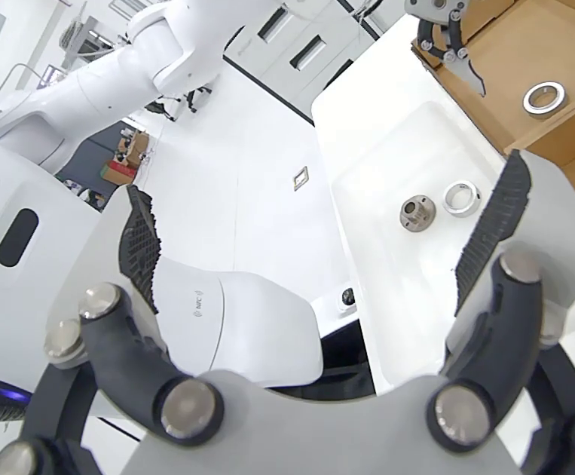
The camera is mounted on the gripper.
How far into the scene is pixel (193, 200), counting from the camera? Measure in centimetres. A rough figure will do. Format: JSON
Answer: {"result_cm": 369}
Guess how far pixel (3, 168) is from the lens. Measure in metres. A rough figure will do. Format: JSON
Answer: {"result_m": 0.41}
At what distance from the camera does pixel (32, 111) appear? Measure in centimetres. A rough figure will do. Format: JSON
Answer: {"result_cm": 46}
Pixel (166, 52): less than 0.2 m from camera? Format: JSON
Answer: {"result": false}
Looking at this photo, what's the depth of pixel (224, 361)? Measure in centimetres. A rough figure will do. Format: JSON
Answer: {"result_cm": 53}
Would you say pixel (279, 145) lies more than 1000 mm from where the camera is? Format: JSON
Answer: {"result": true}
